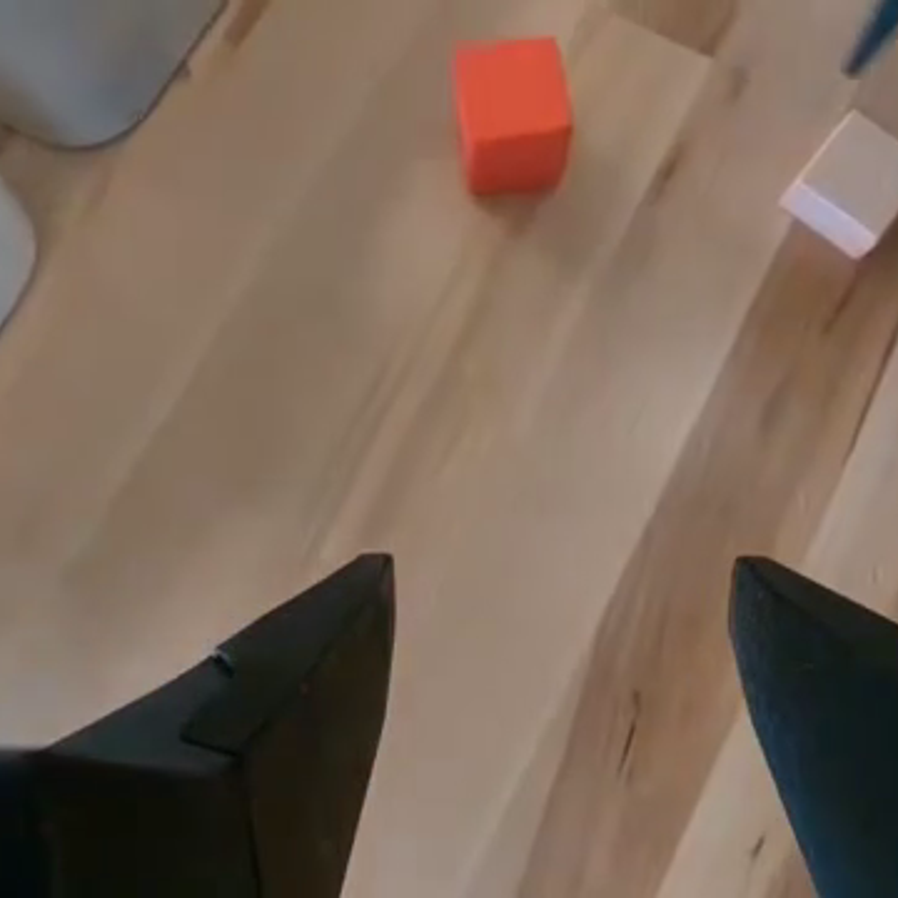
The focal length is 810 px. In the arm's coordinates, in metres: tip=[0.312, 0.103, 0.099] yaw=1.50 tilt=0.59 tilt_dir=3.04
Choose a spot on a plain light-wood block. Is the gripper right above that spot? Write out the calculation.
Plain light-wood block: at (854, 188)
Where the gripper would land: (534, 625)
Error right in the picture: about 0.094 m
Error up in the picture: about 0.124 m
Picture right, in the arm's axes = (cos(yaw), sin(yaw)) = (cos(1.50), sin(1.50)) = (0.071, 0.997)
Picture up, in the arm's axes = (-sin(yaw), cos(yaw)) = (-0.997, 0.071)
Move = error right * picture right + error up * picture up = 0.094 * (0.071, 0.997) + 0.124 * (-0.997, 0.071) = (-0.117, 0.103) m
Target = tip + move = (0.312, 0.103) + (-0.117, 0.103) = (0.195, 0.206) m
Length of the move = sqrt((-0.117)^2 + 0.103^2) = 0.156 m
Lined up (within 0.02 m)? 0.156 >= 0.02, so no
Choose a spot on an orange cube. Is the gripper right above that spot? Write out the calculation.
Orange cube: at (515, 115)
Where the gripper would land: (534, 625)
Error right in the picture: about -0.005 m
Error up in the picture: about 0.134 m
Picture right, in the arm's axes = (cos(yaw), sin(yaw)) = (cos(1.50), sin(1.50)) = (0.071, 0.997)
Picture up, in the arm's axes = (-sin(yaw), cos(yaw)) = (-0.997, 0.071)
Move = error right * picture right + error up * picture up = -0.005 * (0.071, 0.997) + 0.134 * (-0.997, 0.071) = (-0.134, 0.005) m
Target = tip + move = (0.312, 0.103) + (-0.134, 0.005) = (0.178, 0.108) m
Length of the move = sqrt((-0.134)^2 + 0.005^2) = 0.134 m
Lined up (within 0.02 m)? 0.134 >= 0.02, so no
